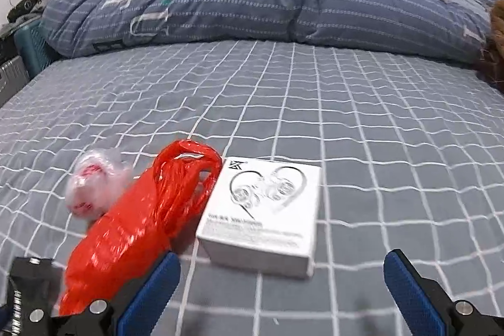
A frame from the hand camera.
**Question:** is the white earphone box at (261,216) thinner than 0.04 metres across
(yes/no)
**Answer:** No.

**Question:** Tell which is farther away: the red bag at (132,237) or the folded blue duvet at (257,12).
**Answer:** The folded blue duvet.

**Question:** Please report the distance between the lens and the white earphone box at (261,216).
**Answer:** 0.157 metres.

